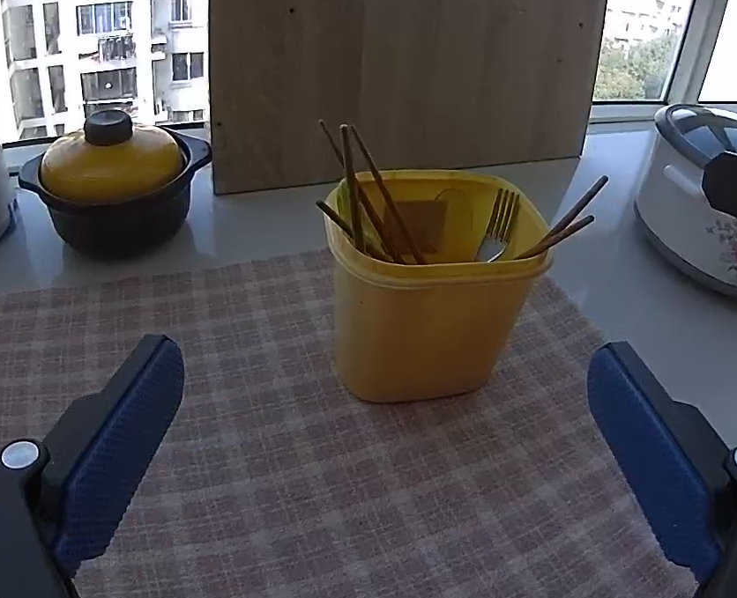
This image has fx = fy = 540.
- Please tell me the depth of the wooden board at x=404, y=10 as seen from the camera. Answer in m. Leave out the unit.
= 0.548
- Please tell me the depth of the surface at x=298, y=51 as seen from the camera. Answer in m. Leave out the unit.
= 0.534
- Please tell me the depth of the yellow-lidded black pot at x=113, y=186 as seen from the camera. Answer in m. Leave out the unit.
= 0.441
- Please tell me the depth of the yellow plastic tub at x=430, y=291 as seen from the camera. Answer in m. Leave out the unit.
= 0.318
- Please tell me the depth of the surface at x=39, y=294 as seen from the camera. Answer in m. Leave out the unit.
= 0.435
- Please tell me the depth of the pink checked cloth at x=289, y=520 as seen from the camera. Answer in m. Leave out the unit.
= 0.329
